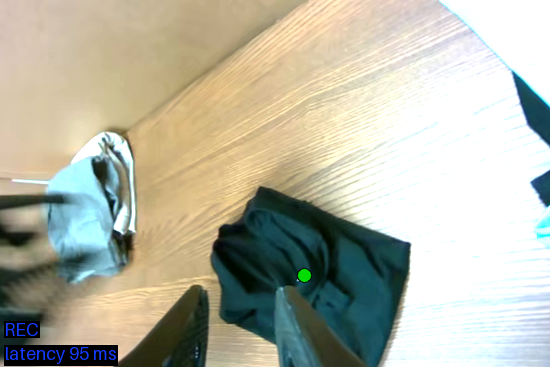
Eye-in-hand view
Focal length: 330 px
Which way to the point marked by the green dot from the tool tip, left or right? right
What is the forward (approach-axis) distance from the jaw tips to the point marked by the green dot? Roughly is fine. 263mm
